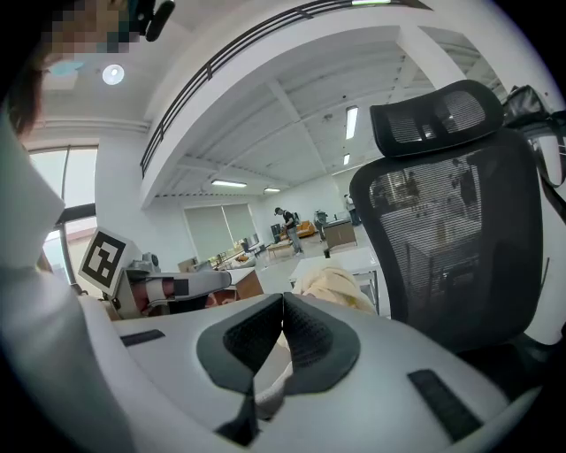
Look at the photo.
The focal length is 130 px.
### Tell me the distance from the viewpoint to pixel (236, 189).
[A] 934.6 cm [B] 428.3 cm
[B]

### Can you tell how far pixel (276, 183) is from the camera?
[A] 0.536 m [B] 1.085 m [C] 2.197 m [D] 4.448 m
[D]

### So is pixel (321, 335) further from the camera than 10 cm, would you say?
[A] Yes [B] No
[B]

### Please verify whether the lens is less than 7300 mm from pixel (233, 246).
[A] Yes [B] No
[A]

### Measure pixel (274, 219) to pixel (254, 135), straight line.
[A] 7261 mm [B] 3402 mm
[B]

